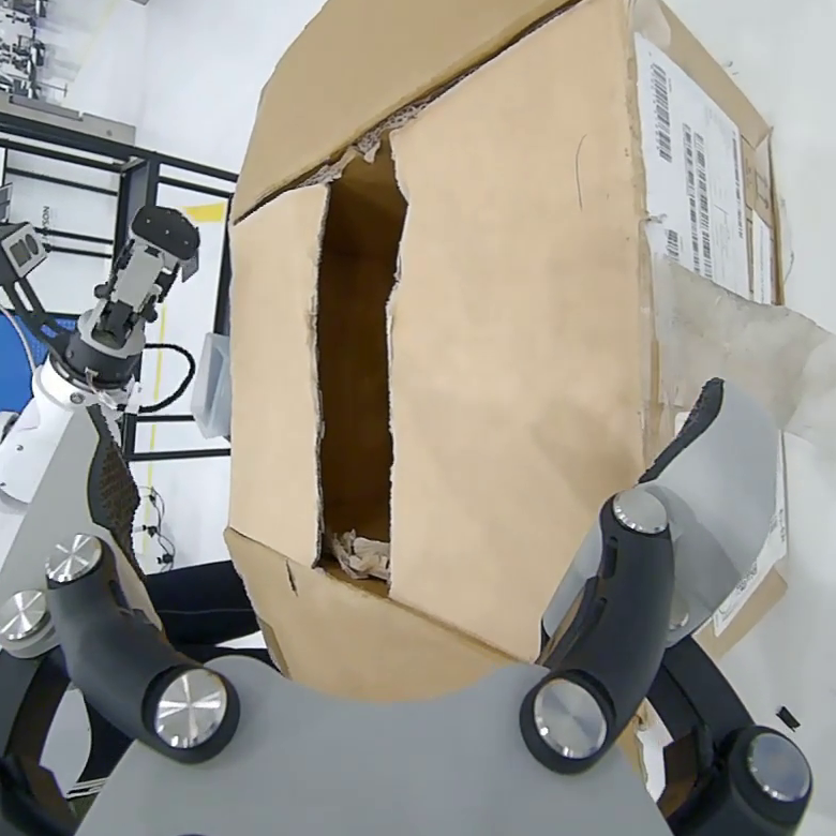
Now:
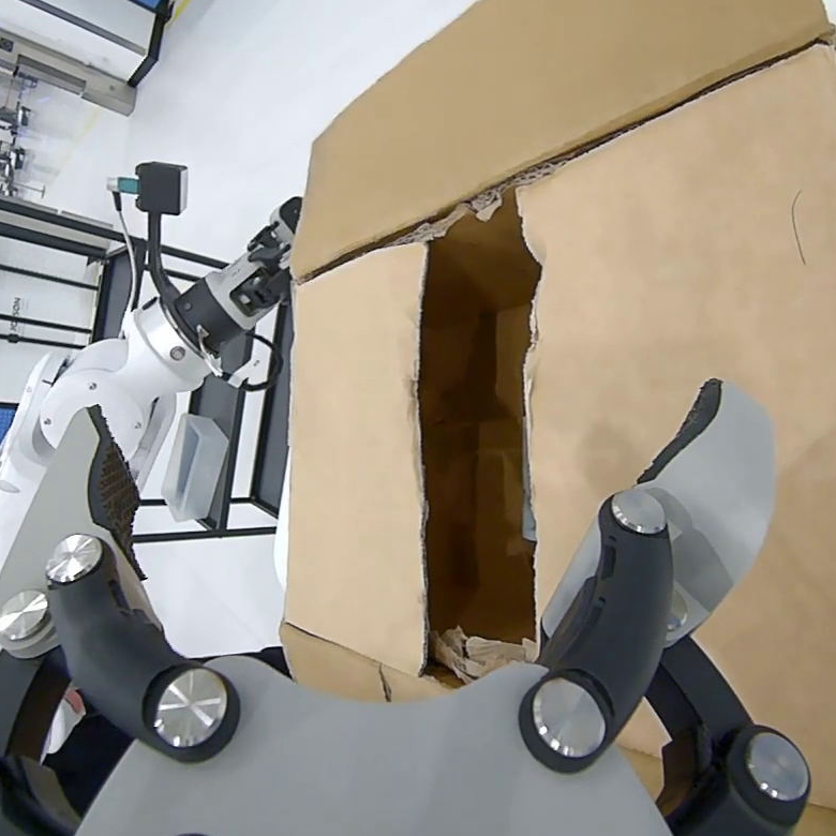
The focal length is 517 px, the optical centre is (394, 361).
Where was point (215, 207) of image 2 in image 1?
[238, 108]
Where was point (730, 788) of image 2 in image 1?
on the gripper
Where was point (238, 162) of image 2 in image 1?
[260, 57]
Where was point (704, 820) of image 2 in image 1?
on the gripper
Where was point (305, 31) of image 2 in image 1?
out of view
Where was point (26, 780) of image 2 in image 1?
on the gripper
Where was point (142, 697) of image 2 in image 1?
on the gripper
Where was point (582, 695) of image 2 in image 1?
on the gripper
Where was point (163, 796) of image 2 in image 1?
on the gripper
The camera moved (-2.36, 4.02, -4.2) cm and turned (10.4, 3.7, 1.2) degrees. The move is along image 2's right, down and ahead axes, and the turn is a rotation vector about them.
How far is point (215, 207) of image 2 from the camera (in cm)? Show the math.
Match in image 1: (238, 108)
Lens distortion: small
With the camera's turn undone = (238, 108) rotated by (-10.4, -3.7, -1.2) degrees = (209, 215)
Parallax in y = 215 - 207 = 8 px, too small to triangulate
Depth ≈ 274.1 cm
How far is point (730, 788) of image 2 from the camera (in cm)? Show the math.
Match in image 1: it moves with the camera, so can't triangulate
Depth ≈ 6.3 cm
